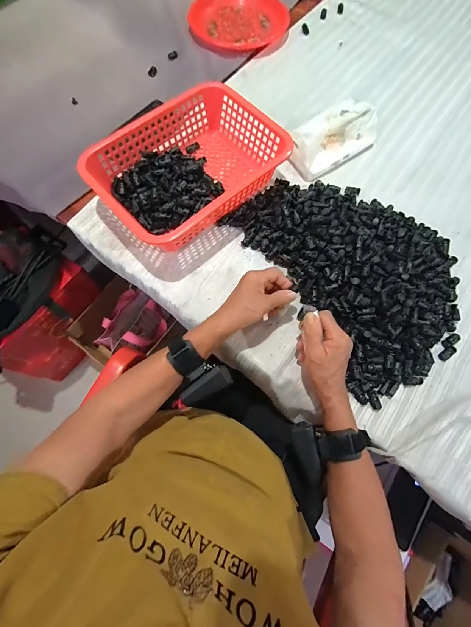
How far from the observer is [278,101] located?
24.29 inches

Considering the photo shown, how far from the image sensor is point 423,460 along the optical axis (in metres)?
0.408

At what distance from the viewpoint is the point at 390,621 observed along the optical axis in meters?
0.272

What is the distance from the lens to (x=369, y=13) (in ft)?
2.324

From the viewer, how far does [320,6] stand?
70.6 centimetres

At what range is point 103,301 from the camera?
83.1 centimetres

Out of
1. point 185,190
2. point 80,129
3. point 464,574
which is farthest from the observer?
point 464,574

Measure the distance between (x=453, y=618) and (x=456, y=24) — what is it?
1432mm

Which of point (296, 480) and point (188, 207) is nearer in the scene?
point (296, 480)

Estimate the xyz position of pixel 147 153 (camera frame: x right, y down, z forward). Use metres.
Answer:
(-0.151, -0.277, 0.522)

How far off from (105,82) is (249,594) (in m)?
0.828

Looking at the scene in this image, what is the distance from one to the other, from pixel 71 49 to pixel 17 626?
86.2cm

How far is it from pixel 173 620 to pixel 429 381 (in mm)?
424

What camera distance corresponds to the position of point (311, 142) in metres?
0.510

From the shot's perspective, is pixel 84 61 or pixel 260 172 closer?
pixel 260 172

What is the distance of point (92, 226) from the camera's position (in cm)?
51.0

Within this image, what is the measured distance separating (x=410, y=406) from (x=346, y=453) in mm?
139

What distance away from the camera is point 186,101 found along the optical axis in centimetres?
51.1

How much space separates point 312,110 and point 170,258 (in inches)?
17.34

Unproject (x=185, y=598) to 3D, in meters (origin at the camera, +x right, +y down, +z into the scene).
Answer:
(-0.036, 0.208, 0.216)

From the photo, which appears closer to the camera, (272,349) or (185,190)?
(272,349)

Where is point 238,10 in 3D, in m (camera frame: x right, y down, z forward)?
(0.008, -0.694, 0.687)

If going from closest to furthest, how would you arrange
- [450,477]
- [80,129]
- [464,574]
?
[450,477] < [80,129] < [464,574]
